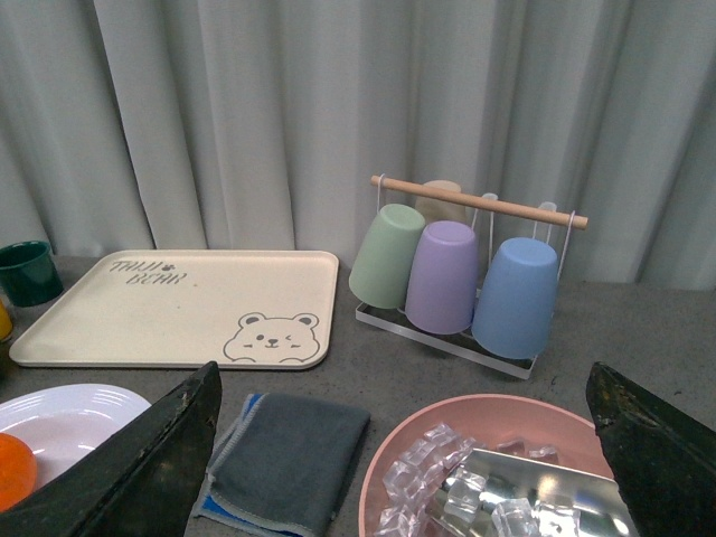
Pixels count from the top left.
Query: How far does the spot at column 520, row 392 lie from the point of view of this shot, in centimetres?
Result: 48.5 centimetres
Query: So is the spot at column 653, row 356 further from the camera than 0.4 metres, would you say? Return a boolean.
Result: True
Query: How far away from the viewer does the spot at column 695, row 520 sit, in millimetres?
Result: 72 millimetres
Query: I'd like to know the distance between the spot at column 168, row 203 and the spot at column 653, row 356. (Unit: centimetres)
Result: 69.5 centimetres
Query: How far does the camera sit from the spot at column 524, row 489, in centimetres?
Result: 30.0 centimetres
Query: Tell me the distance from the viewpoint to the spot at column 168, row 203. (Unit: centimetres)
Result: 67.7 centimetres
